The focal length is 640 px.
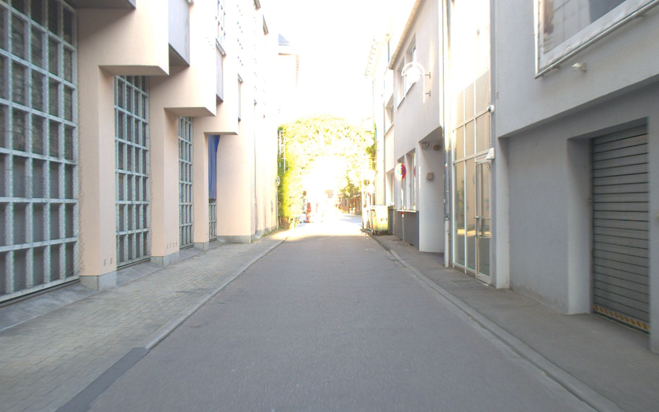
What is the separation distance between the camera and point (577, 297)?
8709 millimetres

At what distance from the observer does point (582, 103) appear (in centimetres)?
778

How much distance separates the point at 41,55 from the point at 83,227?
281 cm

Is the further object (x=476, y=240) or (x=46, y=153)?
(x=476, y=240)

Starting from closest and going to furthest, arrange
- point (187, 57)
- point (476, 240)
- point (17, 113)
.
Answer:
1. point (17, 113)
2. point (476, 240)
3. point (187, 57)

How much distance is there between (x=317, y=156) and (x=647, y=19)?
115ft

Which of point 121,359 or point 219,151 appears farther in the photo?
point 219,151

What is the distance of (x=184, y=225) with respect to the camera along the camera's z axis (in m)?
18.9

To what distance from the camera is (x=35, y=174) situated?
9.34 m

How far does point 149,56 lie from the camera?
1076cm

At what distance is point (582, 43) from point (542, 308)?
3788 millimetres

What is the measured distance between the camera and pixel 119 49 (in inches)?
425

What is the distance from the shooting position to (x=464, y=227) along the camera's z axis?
45.6ft

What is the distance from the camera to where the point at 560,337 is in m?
7.40

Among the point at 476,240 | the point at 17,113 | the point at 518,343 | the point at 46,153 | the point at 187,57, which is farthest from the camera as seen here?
the point at 187,57

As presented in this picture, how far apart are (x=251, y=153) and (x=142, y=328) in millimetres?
17517

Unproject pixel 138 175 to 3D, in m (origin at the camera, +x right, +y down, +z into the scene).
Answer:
(-4.21, -0.64, 14.19)

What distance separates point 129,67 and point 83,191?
2.13 metres

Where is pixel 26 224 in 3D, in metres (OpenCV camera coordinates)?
(-4.20, 0.24, 8.91)

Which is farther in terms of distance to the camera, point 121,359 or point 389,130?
point 389,130

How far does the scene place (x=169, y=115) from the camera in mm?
15733

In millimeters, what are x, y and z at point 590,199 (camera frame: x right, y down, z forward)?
(3406, -86, 8321)

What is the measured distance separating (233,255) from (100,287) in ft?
26.9
